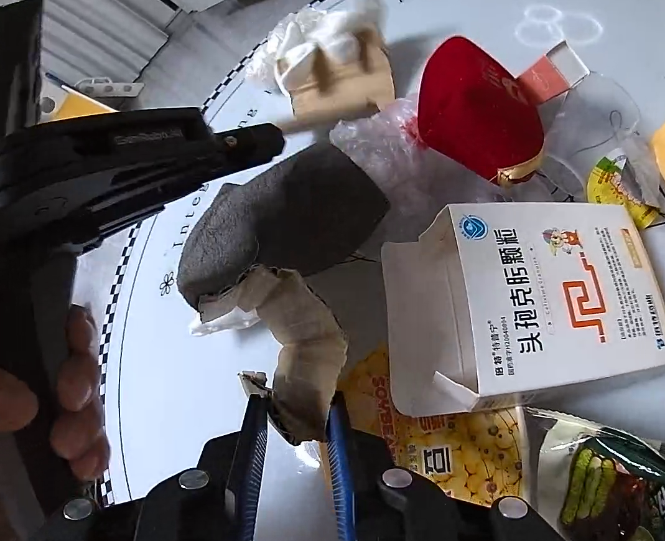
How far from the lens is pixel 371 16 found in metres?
0.255

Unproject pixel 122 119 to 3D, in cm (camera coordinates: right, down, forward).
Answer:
(-5.6, -4.3, 8.7)

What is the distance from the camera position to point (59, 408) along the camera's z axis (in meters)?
0.097

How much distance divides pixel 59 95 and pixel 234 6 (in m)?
1.416

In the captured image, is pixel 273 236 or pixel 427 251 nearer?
pixel 427 251

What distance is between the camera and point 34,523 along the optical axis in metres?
0.079

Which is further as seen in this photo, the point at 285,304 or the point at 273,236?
the point at 273,236

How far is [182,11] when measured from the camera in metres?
2.737

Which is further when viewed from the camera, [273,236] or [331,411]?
[273,236]

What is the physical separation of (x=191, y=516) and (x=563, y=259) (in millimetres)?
139

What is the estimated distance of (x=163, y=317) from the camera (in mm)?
310

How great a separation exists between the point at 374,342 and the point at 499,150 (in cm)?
11.3

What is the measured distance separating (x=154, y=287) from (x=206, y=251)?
166mm

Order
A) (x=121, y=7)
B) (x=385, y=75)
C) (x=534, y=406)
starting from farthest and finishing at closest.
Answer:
(x=121, y=7)
(x=385, y=75)
(x=534, y=406)

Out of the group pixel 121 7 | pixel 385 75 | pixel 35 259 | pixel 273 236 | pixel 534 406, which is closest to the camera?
pixel 35 259

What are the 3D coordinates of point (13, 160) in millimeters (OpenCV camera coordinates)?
(-77, -30, 66)

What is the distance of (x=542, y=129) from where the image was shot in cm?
14.4

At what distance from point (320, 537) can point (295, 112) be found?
294 mm

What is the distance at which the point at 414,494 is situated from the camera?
0.068 metres

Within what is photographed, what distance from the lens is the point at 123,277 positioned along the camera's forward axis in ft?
1.276

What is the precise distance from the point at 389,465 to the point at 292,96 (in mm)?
282

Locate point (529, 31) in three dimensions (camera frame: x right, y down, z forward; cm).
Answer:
(14.9, -18.1, 21.4)

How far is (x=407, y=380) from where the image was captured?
12.4cm
